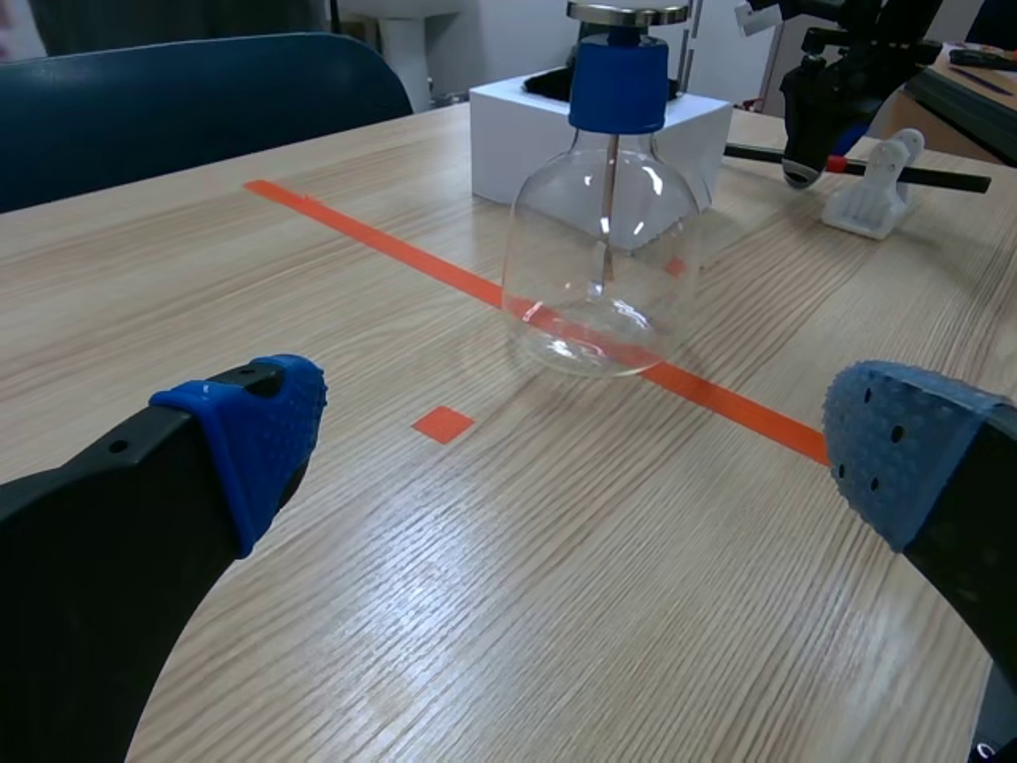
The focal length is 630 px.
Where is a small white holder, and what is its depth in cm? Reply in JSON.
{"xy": [866, 207], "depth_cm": 46.3}
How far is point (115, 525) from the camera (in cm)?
6.8
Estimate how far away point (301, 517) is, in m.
0.230
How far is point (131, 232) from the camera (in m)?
0.419
